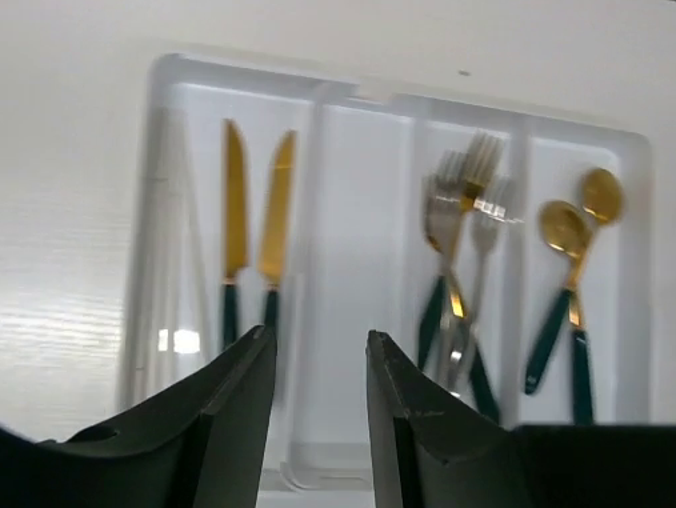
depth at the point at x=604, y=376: 40.1 centimeters.
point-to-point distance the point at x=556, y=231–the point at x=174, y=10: 32.2 centimeters.
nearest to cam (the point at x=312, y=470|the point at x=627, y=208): The point at x=312, y=470.
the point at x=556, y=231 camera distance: 40.0 centimeters.
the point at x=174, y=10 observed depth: 37.3 centimeters.
